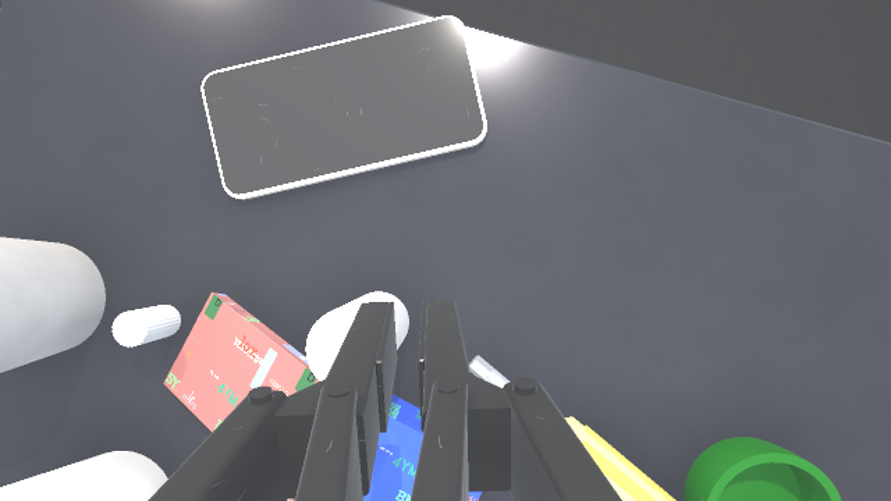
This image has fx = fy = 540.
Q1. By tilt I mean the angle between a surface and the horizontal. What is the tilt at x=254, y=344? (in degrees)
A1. 26

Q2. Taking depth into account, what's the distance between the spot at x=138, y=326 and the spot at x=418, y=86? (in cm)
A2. 18.4

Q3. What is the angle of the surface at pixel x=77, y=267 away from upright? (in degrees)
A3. 4

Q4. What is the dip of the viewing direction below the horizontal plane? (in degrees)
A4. 88

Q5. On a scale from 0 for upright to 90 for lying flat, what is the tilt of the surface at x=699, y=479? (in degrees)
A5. 4

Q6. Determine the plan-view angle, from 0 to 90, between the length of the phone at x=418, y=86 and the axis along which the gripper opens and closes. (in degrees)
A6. 11

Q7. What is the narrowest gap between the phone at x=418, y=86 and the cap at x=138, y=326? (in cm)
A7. 6.9

